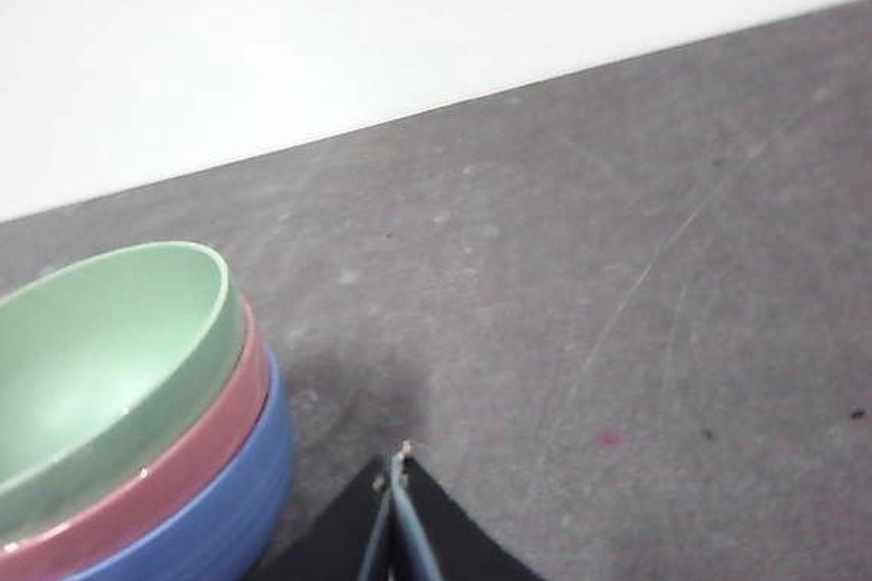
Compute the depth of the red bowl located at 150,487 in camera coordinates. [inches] 8.3 inches
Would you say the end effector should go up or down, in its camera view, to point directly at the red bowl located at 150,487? down
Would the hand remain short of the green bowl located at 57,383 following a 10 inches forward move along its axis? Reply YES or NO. NO
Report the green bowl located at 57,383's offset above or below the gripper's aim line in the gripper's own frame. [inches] 2.5 inches down
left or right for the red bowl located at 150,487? left
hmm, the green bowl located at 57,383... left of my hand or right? left
